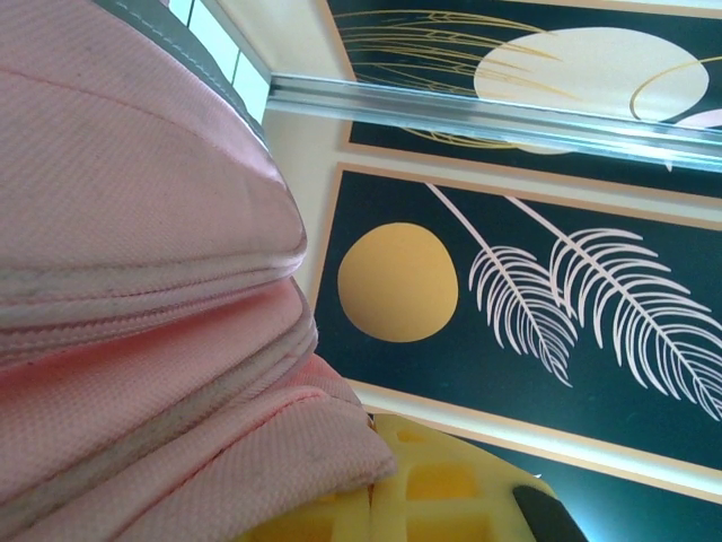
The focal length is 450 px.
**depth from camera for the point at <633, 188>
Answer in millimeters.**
607 millimeters

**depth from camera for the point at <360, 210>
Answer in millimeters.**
677 millimeters

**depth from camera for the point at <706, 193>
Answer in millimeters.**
591 millimeters

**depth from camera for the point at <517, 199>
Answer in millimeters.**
635 millimeters

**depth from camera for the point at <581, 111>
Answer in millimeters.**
582 millimeters

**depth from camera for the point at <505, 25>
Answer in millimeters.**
438 millimeters

